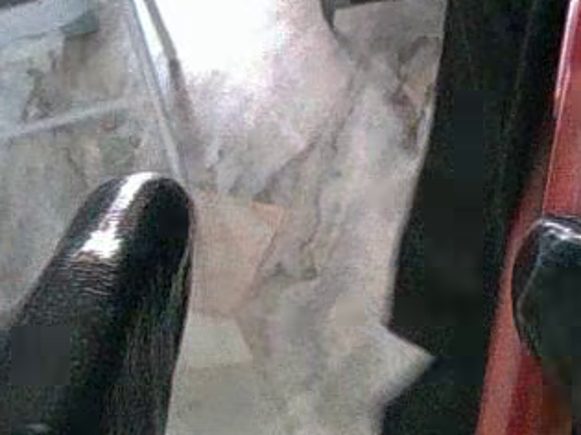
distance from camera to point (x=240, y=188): 1210 millimetres
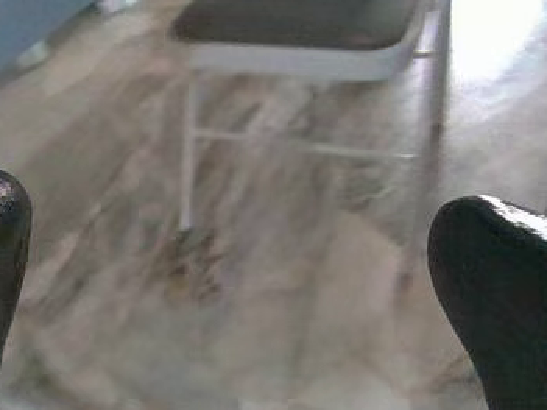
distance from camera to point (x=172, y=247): 1179 millimetres
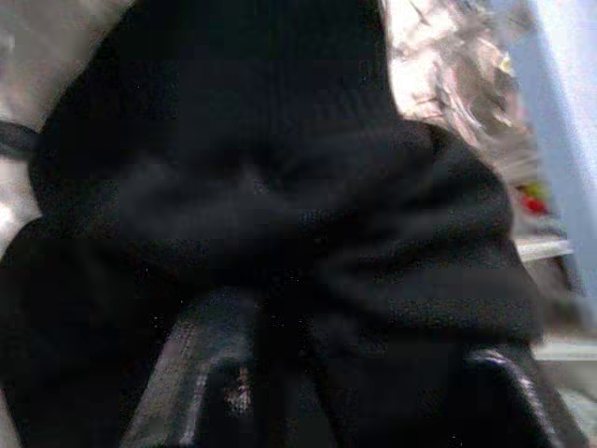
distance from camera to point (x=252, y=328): 62 millimetres
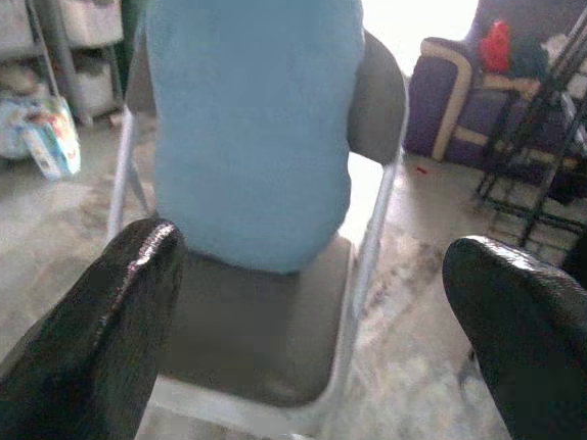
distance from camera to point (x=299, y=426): 467 millimetres
